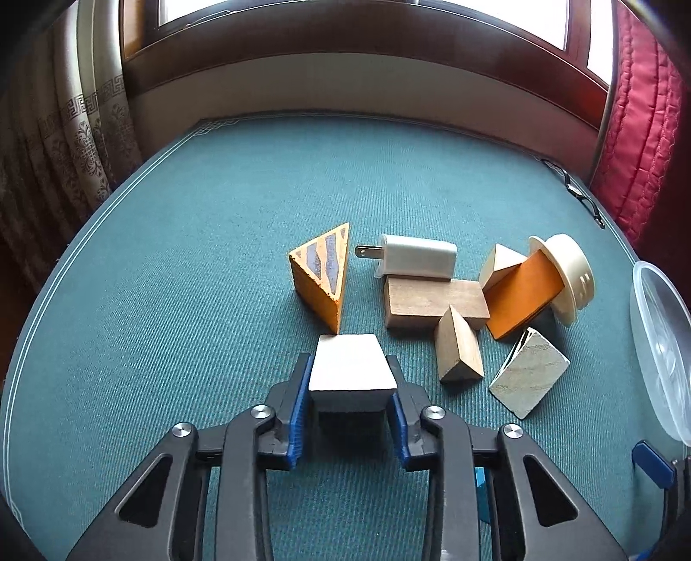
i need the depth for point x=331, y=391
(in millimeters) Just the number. 87
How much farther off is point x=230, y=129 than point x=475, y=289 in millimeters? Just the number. 203
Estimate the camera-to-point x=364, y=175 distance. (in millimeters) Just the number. 246
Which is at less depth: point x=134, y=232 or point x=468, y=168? point x=134, y=232
